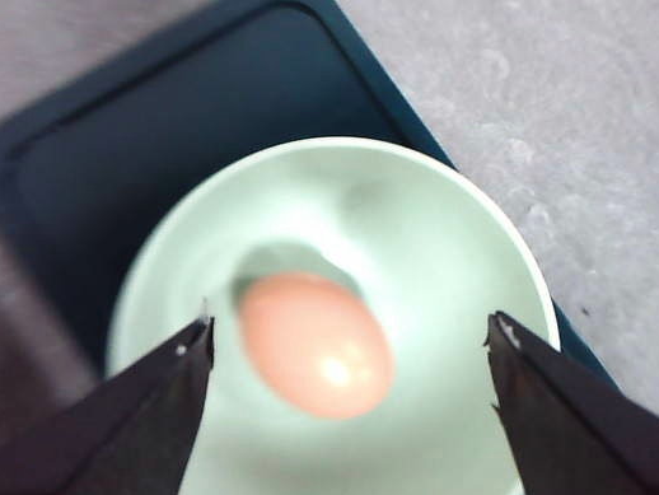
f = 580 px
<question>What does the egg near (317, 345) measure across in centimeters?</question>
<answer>4.7</answer>
